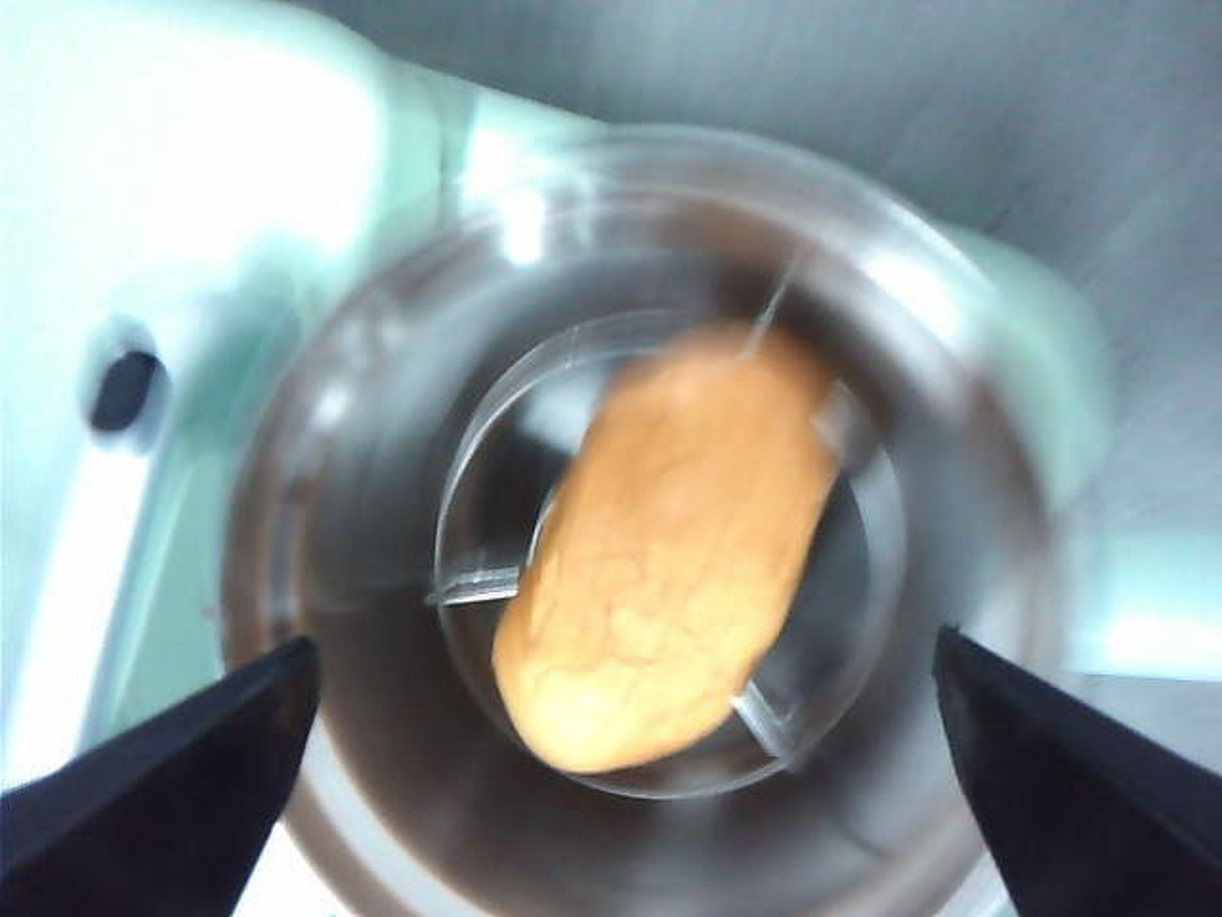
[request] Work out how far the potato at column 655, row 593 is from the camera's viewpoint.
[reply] About 18.9 centimeters
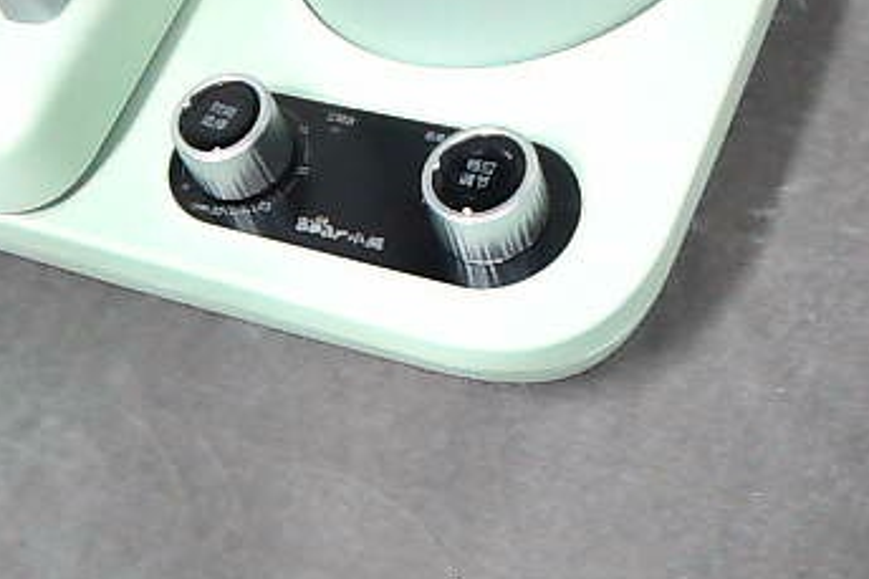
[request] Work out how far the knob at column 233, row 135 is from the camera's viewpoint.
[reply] About 34.0 centimeters
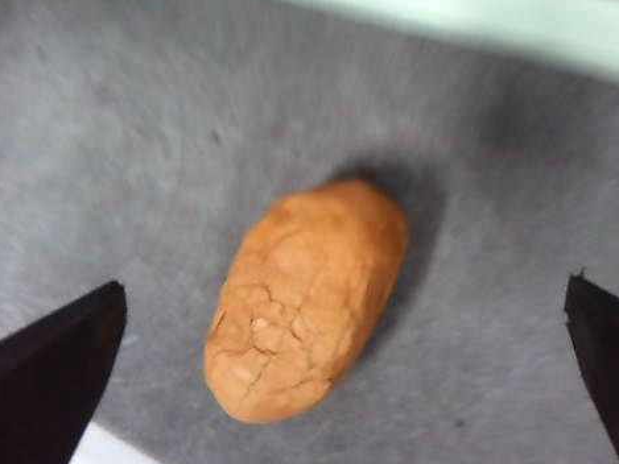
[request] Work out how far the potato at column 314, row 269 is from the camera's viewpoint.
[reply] About 19.0 centimeters
